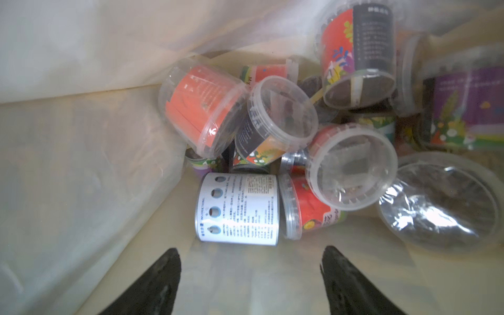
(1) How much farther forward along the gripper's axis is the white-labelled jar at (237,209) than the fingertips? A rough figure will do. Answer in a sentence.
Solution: The gripper's remaining advance to be level with the white-labelled jar at (237,209) is 7 cm.
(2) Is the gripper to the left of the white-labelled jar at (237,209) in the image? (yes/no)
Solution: No
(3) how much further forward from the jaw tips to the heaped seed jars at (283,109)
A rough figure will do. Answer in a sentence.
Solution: Along the gripper's pointing direction, the heaped seed jars at (283,109) lies ahead of the fingertips by 10 cm.
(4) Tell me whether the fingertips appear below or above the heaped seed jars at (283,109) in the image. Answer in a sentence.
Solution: The fingertips appear below the heaped seed jars at (283,109) in the image.
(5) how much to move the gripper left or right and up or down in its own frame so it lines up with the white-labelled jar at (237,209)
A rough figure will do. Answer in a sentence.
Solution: The sideways and vertical offset from the gripper's axis to the white-labelled jar at (237,209) is 1 cm to the left and 3 cm down.
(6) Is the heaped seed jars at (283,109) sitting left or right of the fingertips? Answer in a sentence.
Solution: Aligning the TCP with the heaped seed jars at (283,109) requires a shift to the right.
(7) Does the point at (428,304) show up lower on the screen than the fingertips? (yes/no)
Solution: Yes.
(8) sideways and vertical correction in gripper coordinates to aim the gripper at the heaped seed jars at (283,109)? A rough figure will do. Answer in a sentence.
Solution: In the gripper's frame, pointing the fingers straight at the heaped seed jars at (283,109) calls for a shift of 3 cm to the right and 5 cm up.
